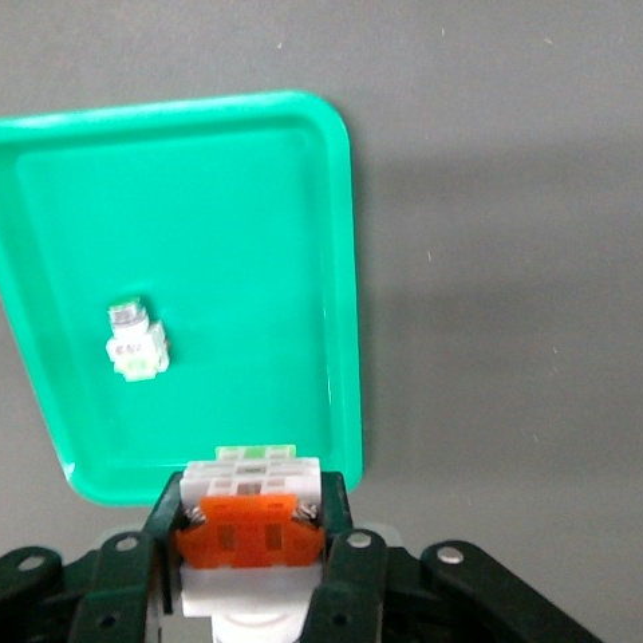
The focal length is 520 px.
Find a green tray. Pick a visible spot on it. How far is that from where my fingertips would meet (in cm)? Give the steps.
Where the fingertips would meet: pixel (258, 523), depth ~ 16.4 cm
Green tray: pixel (208, 208), depth ~ 37.8 cm
Forward = object depth - fingertip depth = 37.8 - 16.4 = 21.4 cm
Right of the fingertips ~ -5.0 cm
Down from the fingertips ~ -14.9 cm
Distance = sqrt(forward**2 + right**2 + down**2) = sqrt(21.4**2 + (-5.0)**2 + (-14.9)**2) = 26.6 cm
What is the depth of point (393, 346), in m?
0.419
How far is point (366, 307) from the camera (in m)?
0.406
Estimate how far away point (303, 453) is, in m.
0.470
